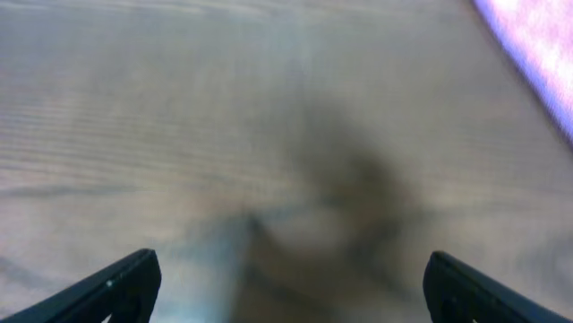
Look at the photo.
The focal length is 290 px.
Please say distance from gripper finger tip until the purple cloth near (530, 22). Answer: Approximately 30.4 cm.
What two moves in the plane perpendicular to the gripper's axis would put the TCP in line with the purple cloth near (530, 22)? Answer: 21.0 cm right, then 7.1 cm up.
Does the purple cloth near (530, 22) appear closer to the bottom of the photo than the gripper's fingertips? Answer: No.
